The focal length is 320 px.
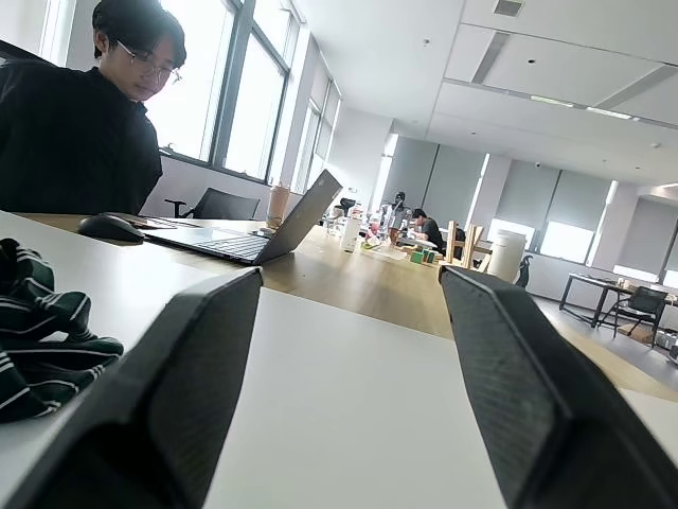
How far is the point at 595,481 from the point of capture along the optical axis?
49 mm

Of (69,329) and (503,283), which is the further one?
(69,329)

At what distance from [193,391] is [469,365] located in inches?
2.51

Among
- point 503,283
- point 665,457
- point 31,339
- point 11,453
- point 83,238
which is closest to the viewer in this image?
point 665,457

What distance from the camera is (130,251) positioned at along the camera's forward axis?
533 mm

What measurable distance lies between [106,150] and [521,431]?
3.627 feet

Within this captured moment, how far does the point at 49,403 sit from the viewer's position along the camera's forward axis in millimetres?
185

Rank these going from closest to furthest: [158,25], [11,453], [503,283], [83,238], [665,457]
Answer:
[665,457] → [503,283] → [11,453] → [83,238] → [158,25]

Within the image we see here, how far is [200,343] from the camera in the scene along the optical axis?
6.5cm

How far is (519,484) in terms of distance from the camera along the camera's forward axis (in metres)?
0.06

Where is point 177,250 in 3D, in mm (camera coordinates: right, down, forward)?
(-338, -38, 657)

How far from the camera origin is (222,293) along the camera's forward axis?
0.07 meters

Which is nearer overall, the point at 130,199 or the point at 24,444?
the point at 24,444

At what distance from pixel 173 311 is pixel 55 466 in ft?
0.10

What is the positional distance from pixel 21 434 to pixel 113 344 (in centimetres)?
8.0

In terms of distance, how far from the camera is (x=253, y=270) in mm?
98

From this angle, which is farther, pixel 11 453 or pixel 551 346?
pixel 11 453

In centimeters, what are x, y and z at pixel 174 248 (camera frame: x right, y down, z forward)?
(-34.8, -4.3, 66.4)

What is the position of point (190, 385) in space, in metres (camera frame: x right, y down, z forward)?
(-0.029, 0.022, 0.062)

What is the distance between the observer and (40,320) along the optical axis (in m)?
0.22

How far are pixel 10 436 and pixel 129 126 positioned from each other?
98.3 cm

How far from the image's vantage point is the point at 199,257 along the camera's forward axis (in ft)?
2.14

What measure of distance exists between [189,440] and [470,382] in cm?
6.5
